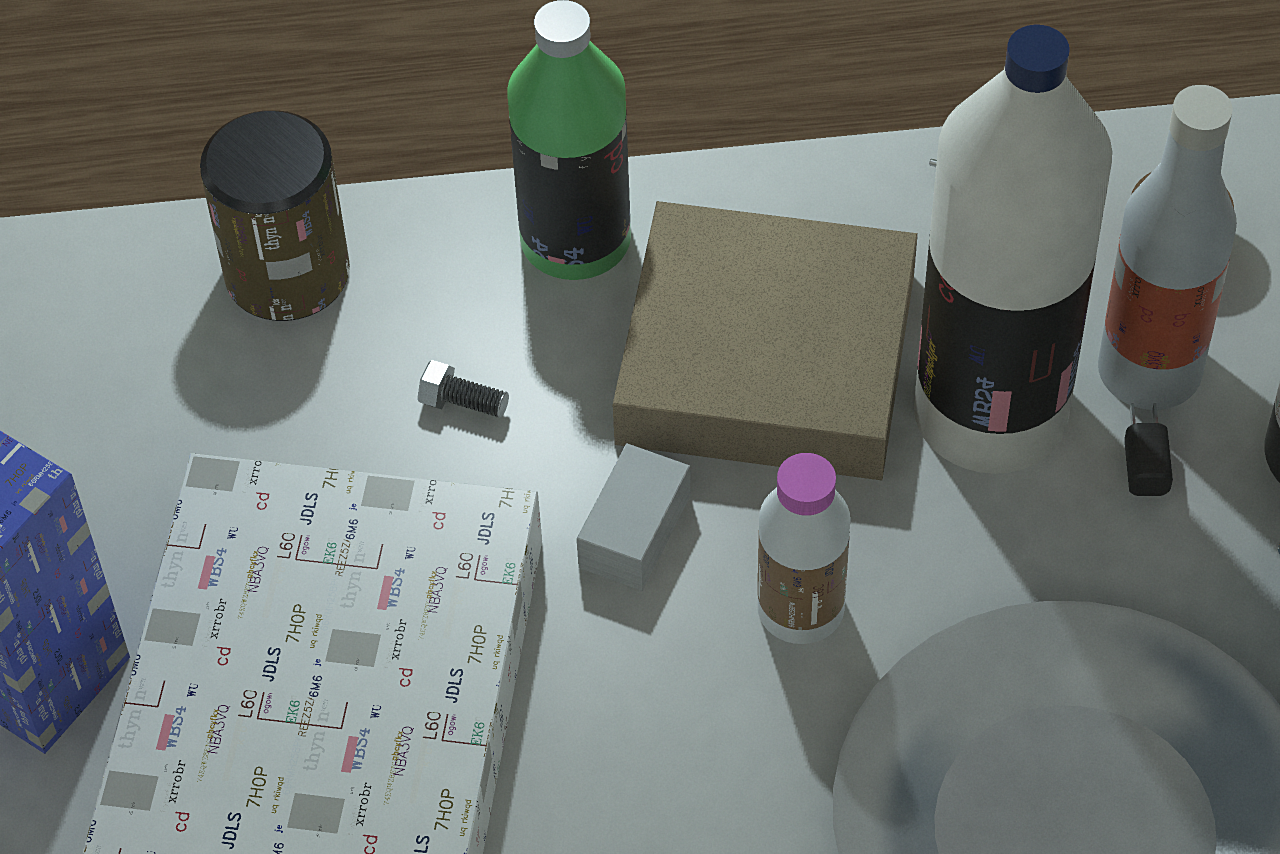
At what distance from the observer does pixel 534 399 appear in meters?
1.76

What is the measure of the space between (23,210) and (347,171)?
314 mm

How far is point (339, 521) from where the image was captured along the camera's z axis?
166.0 cm

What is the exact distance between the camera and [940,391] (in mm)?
1690

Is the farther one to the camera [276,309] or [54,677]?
[276,309]

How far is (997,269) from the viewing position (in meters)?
1.57

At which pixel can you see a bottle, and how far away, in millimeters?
(1171, 261), 1637 millimeters

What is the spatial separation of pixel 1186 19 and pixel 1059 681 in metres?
1.57

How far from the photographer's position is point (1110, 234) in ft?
5.98

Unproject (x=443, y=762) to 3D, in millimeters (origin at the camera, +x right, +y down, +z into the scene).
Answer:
(-100, 172, 1577)

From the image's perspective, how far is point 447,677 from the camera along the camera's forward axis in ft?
5.26

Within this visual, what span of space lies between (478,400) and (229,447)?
0.473ft

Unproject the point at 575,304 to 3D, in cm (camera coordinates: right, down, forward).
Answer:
(-3.8, -7.2, 180.1)

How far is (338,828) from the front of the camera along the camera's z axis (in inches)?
61.31

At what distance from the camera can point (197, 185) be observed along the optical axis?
298.7cm

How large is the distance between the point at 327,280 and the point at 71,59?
1384mm

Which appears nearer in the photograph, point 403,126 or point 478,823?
point 478,823

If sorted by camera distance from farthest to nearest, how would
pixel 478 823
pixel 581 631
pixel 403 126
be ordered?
pixel 403 126
pixel 581 631
pixel 478 823
